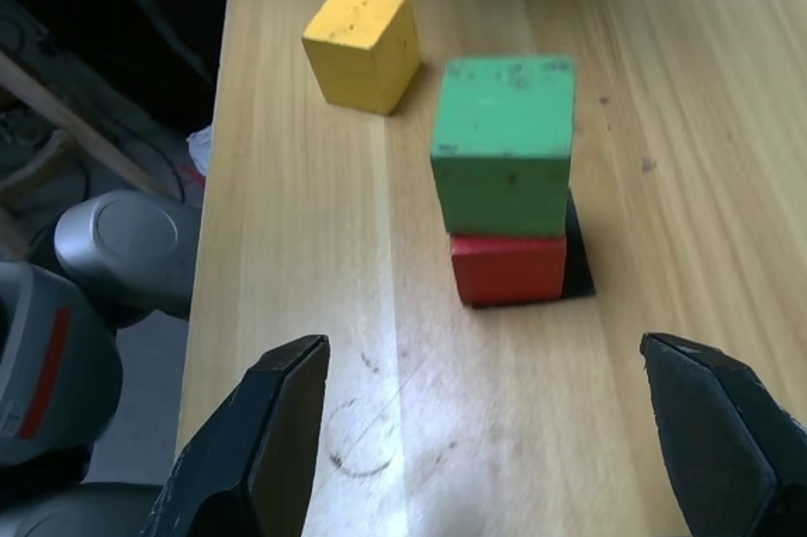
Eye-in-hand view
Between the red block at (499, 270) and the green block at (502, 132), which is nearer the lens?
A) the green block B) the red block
A
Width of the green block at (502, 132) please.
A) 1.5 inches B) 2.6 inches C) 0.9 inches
A
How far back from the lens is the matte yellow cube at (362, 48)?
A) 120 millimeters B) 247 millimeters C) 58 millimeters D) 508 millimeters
B
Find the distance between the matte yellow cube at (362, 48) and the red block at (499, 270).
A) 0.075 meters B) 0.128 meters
B
